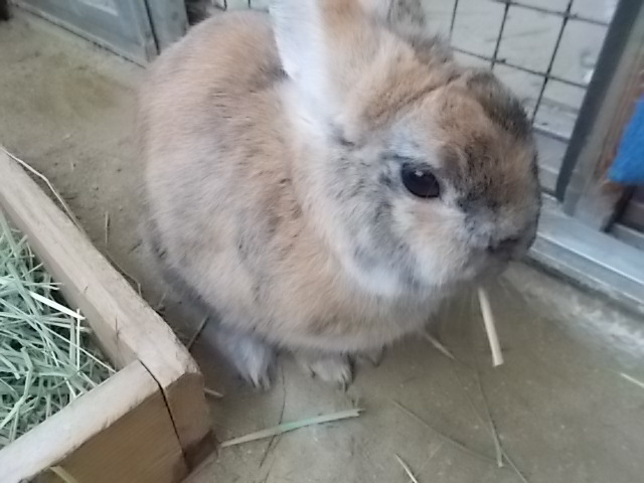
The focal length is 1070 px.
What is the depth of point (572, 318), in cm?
56.6
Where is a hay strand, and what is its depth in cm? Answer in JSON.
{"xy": [291, 427], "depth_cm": 52.3}
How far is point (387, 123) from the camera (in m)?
0.41
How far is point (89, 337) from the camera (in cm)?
51.1
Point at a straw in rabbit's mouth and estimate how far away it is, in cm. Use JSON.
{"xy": [490, 327], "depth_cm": 49.2}
